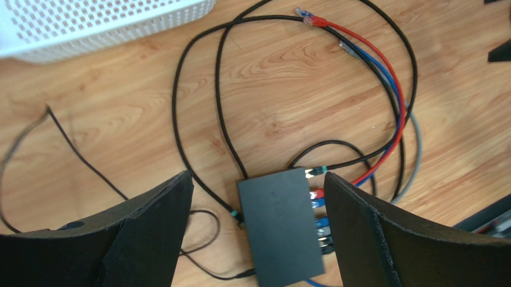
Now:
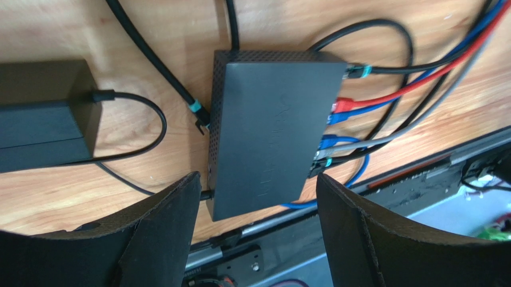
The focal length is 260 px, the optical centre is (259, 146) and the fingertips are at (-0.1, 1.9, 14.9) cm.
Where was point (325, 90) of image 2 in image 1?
[299, 184]
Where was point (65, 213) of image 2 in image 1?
out of view
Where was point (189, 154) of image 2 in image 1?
[238, 246]
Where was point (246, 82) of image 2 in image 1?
[250, 189]
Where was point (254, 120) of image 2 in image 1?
[262, 209]
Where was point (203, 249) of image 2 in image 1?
out of view
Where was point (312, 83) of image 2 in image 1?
[289, 182]
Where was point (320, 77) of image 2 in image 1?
[292, 177]
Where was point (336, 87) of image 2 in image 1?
[306, 181]
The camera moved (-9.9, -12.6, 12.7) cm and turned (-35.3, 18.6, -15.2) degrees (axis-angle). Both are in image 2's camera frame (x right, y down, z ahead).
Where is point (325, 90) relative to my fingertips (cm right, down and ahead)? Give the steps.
In image 1: (299, 184)
Lens distortion: small
Corrected for the turn = (299, 184) rotated by (35.3, -18.6, 15.2) degrees = (223, 12)
Shift in x = 223 − 325 = -102 px
Pixels from centre = 223 − 259 = -36 px
Depth = (focal length × move right − pixels from centre × move ahead) ÷ shift = (260 × (-9.9) − (-36) × 12.7) ÷ (-102) = (-2574 − (-457.2)) ÷ (-102) = -2116.8 ÷ (-102) = 20.8 cm
Right of the camera = (x − centre x) × depth ÷ focal length = (325 − 259) × 20.8 ÷ 260 = 5.3 cm
Down from the camera = (y − centre y) × depth ÷ focal length = (90 − 146) × 20.8 ÷ 260 = -4.5 cm
From the fingertips = (right, down, depth) − fingertips = (5.3, -4.5, 20.8) − (-0.1, 1.9, 14.9) = (5.4, -6.4, 5.9) cm
If I closed now, would that point be between the fingertips? no
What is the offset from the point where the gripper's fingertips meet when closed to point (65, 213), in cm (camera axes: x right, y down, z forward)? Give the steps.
In image 1: out of view, so can't triangulate
Depth ≈ 22.4 cm
Right of the camera ≈ -16.9 cm
Down from the camera ≈ 5.9 cm
From the fingertips = (right, down, depth) − fingertips = (-16.9, 5.9, 22.4) − (-0.1, 1.9, 14.9) = (-16.8, 4.0, 7.5) cm
If I closed now, would that point be between the fingertips? no
